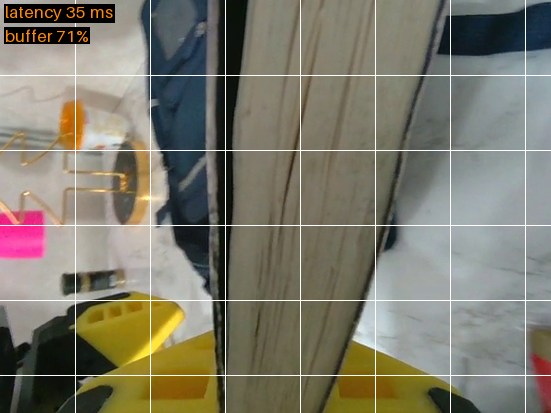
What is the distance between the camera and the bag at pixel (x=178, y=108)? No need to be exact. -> Approximately 43 centimeters
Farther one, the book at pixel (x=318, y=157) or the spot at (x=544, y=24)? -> The spot at (x=544, y=24)
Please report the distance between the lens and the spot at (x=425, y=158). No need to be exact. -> Approximately 26 centimeters
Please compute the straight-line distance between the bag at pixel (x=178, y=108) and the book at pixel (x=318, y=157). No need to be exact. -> Approximately 41 centimeters
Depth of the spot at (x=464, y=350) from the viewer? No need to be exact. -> Approximately 24 centimeters
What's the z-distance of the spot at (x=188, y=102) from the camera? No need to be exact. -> Approximately 41 centimeters
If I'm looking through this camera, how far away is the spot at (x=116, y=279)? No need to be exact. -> Approximately 73 centimeters
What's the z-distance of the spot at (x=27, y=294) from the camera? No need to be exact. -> Approximately 78 centimeters
